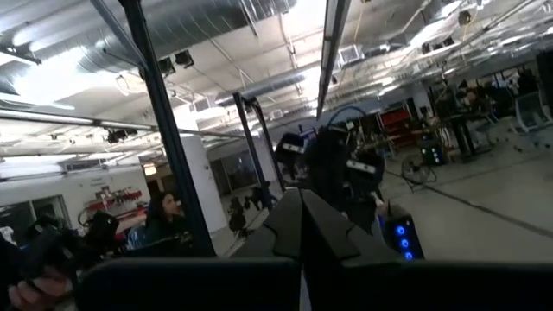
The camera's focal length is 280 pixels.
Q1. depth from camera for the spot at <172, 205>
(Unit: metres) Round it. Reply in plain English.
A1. About 2.4 meters from the camera.

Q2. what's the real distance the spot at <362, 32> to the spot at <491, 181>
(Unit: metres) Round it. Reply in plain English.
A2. roughly 2.9 meters

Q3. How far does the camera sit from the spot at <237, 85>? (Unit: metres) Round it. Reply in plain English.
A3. It's 5.0 meters away.

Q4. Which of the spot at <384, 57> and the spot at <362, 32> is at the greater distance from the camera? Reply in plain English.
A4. Farther: the spot at <384, 57>

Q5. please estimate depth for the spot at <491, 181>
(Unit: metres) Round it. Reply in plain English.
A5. 3.9 meters or so.

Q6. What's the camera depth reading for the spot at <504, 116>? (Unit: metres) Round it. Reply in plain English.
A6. 4.9 meters, roughly.

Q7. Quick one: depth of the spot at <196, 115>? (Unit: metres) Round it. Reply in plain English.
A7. Approximately 5.1 meters.

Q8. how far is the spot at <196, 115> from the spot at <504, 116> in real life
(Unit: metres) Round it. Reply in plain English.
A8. It comes to 5.5 meters.

